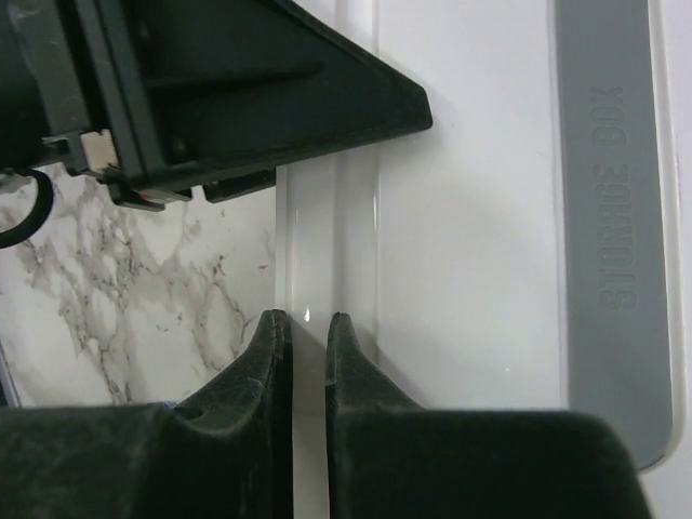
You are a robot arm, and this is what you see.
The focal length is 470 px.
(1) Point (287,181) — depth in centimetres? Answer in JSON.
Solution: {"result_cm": 14.9}
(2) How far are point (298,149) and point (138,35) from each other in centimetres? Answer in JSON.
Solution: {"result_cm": 4.9}
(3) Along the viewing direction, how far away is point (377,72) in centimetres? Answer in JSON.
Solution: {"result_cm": 14.1}
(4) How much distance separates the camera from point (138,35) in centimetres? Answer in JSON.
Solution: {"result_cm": 11.5}
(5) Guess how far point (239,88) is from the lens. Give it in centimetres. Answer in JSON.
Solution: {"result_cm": 12.8}
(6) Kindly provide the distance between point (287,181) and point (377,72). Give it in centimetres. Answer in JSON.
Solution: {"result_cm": 4.3}
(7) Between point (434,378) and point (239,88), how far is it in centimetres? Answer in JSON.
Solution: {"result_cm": 10.6}
